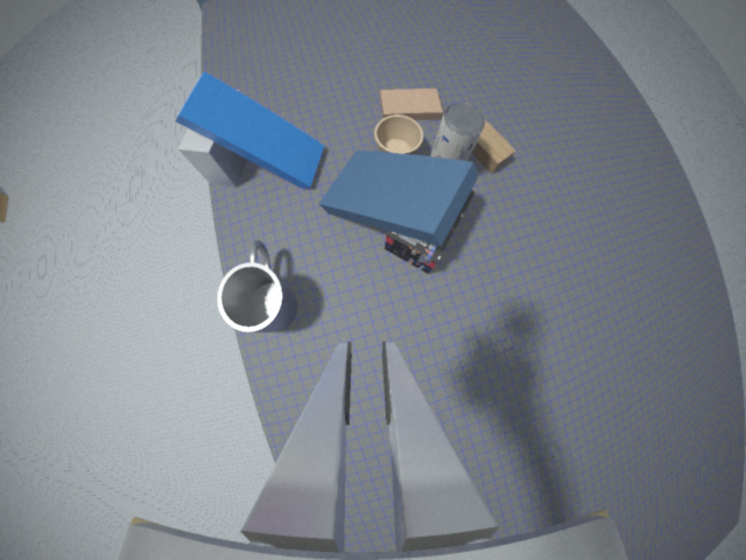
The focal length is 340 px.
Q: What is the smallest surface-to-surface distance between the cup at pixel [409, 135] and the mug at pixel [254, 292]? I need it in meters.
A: about 0.21 m
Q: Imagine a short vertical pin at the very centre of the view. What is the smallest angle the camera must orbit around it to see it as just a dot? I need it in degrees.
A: about 11°
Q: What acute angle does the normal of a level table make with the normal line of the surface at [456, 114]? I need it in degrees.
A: about 0°
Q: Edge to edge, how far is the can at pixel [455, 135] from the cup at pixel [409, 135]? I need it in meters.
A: about 0.02 m
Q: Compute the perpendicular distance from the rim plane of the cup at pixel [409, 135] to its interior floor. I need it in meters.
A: about 0.05 m
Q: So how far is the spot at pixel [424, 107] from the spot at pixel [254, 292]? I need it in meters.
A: about 0.39 m
